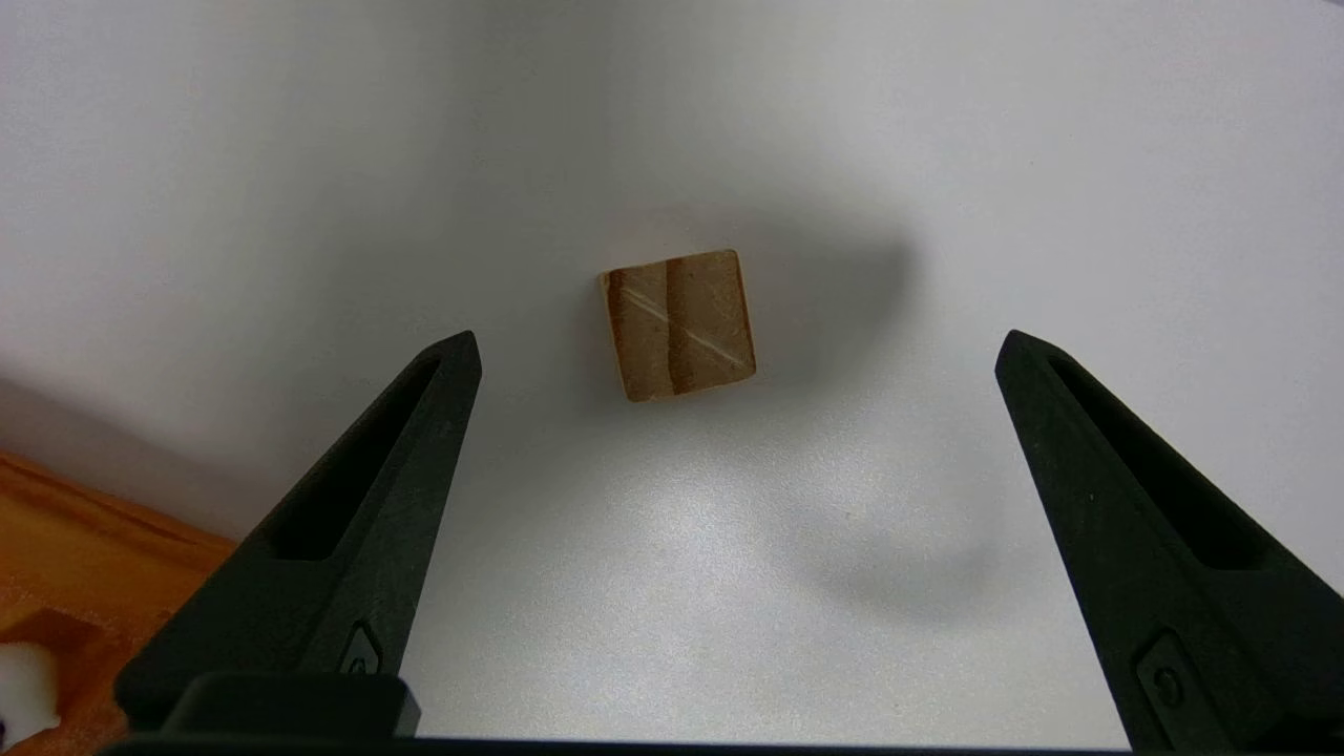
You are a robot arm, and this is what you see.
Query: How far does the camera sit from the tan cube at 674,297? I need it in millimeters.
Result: 137 mm
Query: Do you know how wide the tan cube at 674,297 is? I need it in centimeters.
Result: 2.8 cm
